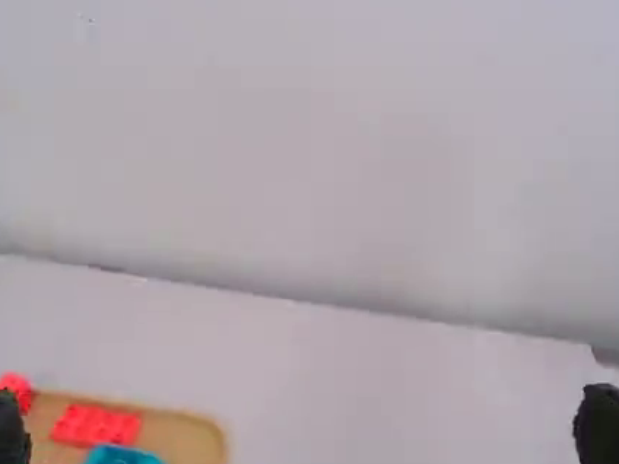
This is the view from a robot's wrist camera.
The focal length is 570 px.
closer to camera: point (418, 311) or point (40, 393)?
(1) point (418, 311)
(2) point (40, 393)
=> 2
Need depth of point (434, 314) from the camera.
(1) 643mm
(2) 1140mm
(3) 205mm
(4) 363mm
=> 1
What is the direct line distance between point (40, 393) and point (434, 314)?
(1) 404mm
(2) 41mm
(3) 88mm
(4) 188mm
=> 1
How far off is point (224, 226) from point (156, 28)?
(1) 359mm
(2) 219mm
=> 2
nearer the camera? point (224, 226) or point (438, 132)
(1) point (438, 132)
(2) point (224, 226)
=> 1
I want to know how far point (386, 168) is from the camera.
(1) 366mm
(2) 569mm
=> 2
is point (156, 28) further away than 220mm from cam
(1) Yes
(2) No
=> 1
